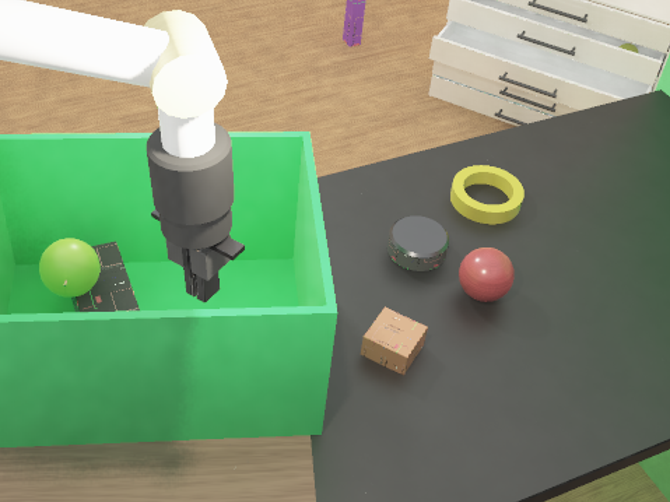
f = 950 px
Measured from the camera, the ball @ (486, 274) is 1.25 m away.
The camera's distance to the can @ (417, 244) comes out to 1.32 m.
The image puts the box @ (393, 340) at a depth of 1.19 m.
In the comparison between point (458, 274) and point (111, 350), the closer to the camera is point (111, 350).
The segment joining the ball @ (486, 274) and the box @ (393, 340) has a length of 0.16 m.
